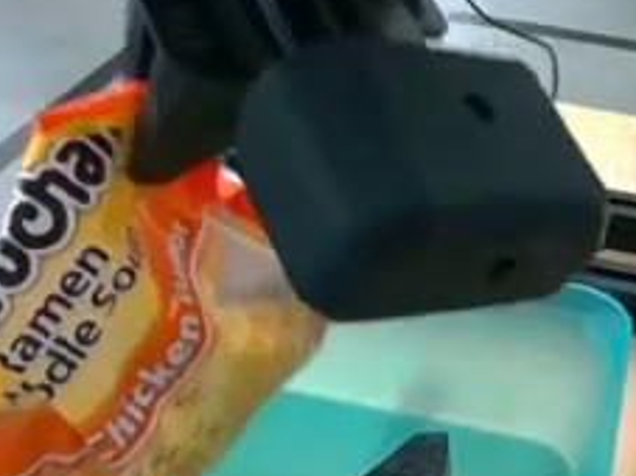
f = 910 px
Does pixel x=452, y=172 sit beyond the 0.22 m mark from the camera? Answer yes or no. no
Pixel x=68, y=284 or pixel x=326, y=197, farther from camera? pixel x=68, y=284
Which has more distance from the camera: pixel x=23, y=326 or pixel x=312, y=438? pixel x=312, y=438
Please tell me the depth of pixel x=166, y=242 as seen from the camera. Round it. approx. 0.23 m
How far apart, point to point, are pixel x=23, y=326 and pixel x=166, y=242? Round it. approx. 0.04 m
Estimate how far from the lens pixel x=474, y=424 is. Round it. approx. 0.32 m
